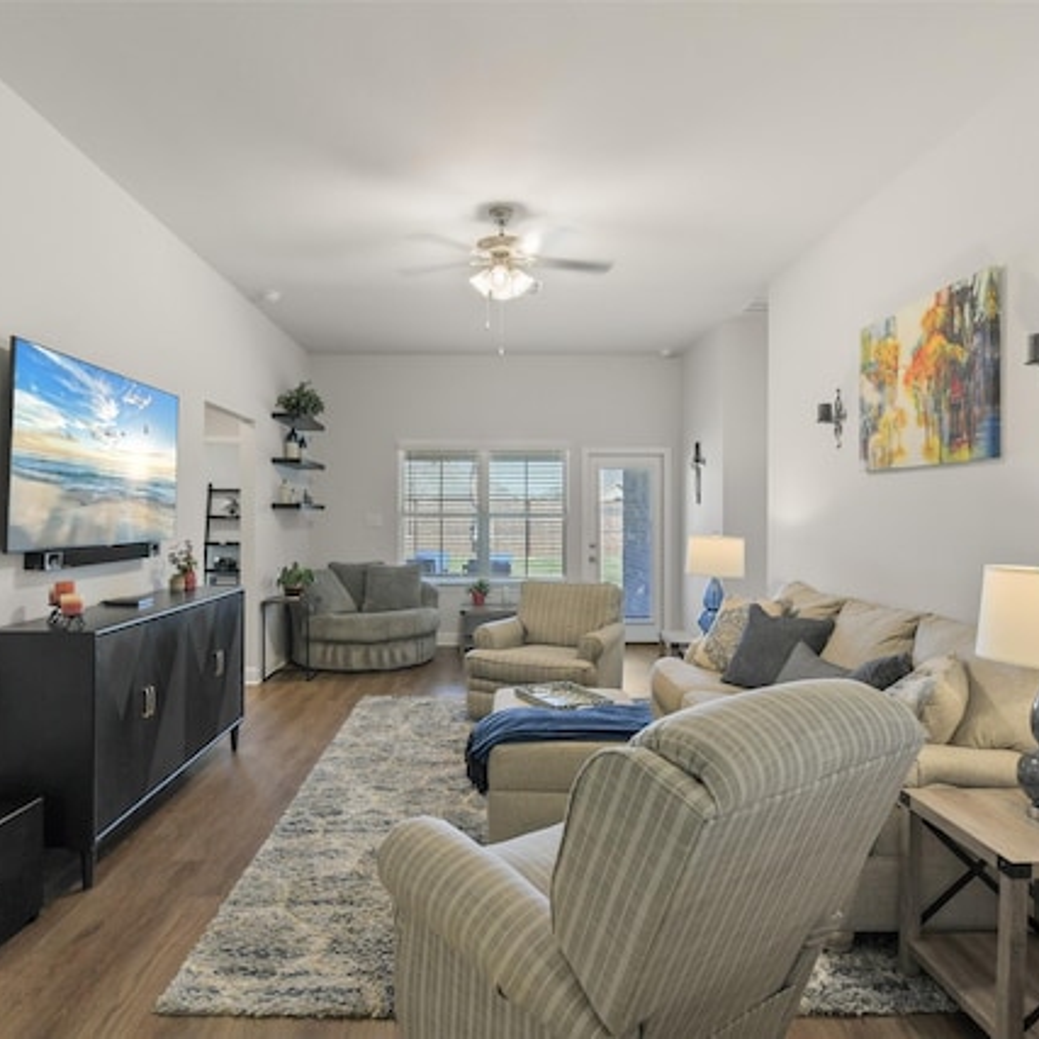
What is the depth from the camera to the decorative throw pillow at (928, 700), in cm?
249.8
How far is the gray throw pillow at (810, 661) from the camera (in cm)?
349.5
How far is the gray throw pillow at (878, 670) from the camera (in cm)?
287.1
